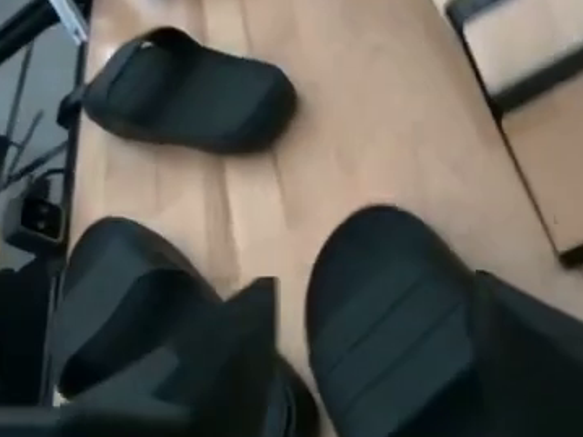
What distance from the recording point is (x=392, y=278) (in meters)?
0.27

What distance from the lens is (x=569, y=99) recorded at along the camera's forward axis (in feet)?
1.02

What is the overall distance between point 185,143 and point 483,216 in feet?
0.87

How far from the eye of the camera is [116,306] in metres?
0.36

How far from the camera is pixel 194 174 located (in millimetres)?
473

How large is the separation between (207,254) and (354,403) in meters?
0.21

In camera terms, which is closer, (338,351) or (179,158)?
(338,351)

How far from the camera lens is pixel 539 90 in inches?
12.63

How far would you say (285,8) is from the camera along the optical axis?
0.51 meters

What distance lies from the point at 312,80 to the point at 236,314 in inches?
15.00

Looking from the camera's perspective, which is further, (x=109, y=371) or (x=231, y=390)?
(x=109, y=371)

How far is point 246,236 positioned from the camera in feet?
1.33

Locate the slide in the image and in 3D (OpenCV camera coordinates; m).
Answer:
[393,343], at (0.048, 0.058, 0.246)

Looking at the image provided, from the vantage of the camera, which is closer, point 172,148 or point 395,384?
point 395,384

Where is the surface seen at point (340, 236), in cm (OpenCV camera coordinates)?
(2.9, 1.1, 31.7)

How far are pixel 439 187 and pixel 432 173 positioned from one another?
0.01m

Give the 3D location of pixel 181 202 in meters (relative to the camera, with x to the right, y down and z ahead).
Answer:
(-0.094, -0.014, 0.467)

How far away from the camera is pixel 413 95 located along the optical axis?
1.240 feet
